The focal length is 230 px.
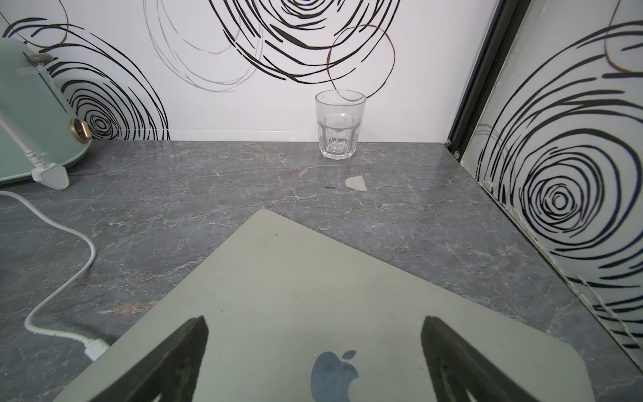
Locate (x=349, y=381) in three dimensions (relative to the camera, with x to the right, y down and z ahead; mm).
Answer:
(23, 116, 153)

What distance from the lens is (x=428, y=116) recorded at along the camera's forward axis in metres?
0.455

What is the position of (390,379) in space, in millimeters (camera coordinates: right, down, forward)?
(52, 114, 154)

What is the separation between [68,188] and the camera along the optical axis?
336 mm

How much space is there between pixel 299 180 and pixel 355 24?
0.871 ft

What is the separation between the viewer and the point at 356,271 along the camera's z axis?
0.220 metres

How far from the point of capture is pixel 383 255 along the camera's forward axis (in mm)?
247

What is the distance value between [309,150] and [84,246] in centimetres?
33.4

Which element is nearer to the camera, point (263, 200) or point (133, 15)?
point (263, 200)

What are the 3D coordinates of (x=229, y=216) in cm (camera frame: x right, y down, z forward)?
(-11.2, 2.0, 29.2)

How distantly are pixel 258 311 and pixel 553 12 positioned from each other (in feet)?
1.626

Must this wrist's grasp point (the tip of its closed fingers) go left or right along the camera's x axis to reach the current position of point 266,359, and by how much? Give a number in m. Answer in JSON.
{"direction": "left", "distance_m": 0.036}

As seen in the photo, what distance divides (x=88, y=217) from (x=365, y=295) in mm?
353

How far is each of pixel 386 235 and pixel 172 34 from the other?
19.18 inches

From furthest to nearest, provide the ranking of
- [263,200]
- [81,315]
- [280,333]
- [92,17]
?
[92,17] → [263,200] → [81,315] → [280,333]

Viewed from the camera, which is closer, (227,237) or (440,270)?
(440,270)

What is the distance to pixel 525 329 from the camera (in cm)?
18.3

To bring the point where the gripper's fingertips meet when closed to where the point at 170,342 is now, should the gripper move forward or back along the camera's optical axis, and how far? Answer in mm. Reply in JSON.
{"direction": "back", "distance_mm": 19}

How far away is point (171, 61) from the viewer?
427 millimetres

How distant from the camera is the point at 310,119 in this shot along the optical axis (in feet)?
1.548

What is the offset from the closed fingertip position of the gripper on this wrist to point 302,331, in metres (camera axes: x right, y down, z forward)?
(-0.011, 0.046, 0.083)

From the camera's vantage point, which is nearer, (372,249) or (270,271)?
(270,271)

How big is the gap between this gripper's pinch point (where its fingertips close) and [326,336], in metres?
0.093

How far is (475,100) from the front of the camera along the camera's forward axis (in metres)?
0.414

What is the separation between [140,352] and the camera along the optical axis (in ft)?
0.542

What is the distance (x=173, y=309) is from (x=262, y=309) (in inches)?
2.94

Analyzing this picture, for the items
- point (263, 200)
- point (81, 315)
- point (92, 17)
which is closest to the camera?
point (81, 315)
